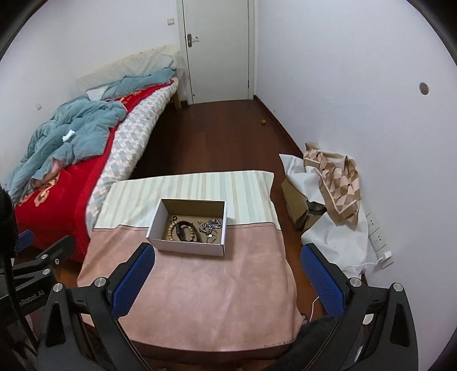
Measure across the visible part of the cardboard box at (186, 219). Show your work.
Real span ≈ 13.9 cm
Endpoints: (184, 253), (188, 199)
Span in pixels = √((188 - 184)² + (253 - 199)²) = 54 px
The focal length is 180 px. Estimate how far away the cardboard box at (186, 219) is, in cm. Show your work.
Depth = focal length × real span / span in pixels = 180 × 13.9 / 54 = 46.3 cm
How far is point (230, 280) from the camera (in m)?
0.38
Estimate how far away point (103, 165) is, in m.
0.62
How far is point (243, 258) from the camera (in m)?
0.41
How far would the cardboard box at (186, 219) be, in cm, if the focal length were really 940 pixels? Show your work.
Depth = focal length × real span / span in pixels = 940 × 13.9 / 54 = 242.0 cm
